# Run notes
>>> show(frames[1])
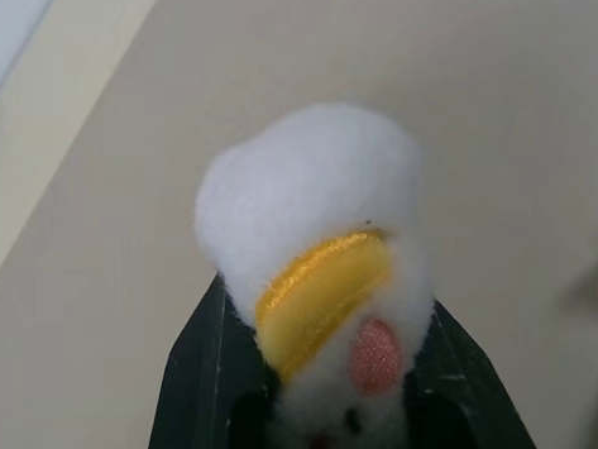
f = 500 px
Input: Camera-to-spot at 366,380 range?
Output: Approximately 63 mm.
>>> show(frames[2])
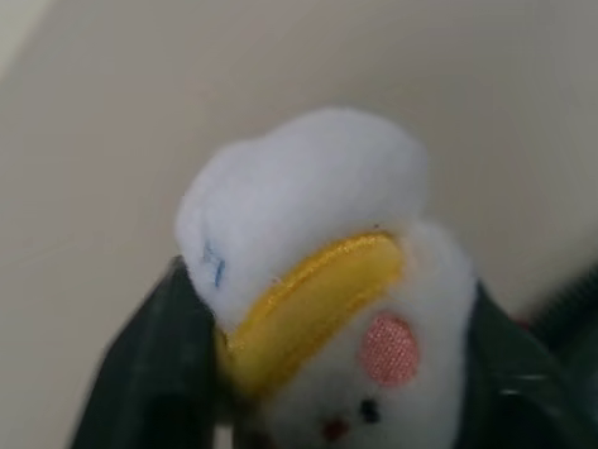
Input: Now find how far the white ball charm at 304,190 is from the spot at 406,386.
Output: My estimate is 29 mm.
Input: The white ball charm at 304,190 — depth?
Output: 68 mm, roughly.
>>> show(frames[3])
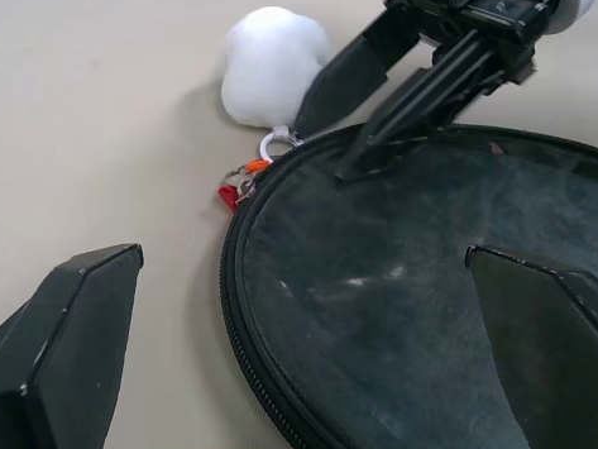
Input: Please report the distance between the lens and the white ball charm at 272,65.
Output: Maybe 228 mm.
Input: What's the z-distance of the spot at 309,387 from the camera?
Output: Roughly 151 mm.
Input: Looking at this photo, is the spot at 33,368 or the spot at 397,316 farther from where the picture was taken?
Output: The spot at 397,316 is further away.
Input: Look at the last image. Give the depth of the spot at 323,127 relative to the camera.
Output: It's about 231 mm away.
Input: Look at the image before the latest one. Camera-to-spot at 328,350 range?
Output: It's 66 mm away.
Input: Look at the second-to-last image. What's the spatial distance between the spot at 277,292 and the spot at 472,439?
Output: Roughly 32 mm in a straight line.
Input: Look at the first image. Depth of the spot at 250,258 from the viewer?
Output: Roughly 65 mm from the viewpoint.
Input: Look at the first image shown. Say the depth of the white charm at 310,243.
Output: It's 62 mm away.
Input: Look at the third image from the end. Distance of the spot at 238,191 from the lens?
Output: 68 mm.
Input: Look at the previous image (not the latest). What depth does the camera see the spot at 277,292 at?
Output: Estimated at 64 mm.
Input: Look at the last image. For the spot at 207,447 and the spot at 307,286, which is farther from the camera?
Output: The spot at 307,286 is further.
